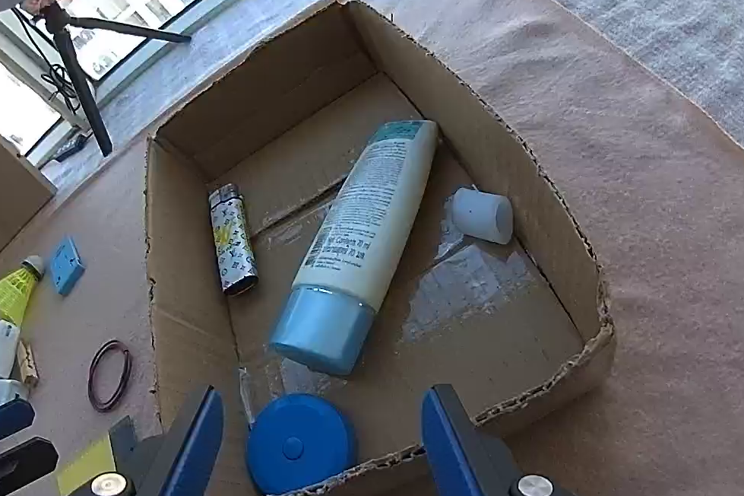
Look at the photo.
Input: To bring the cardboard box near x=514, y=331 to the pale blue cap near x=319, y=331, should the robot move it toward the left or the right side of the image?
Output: left
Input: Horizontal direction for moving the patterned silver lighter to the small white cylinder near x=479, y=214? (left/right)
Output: right
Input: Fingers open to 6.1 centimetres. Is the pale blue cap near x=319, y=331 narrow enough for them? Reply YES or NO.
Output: YES
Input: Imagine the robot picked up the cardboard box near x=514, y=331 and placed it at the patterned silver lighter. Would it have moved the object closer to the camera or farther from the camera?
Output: farther
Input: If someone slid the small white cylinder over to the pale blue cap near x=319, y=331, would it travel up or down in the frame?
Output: down
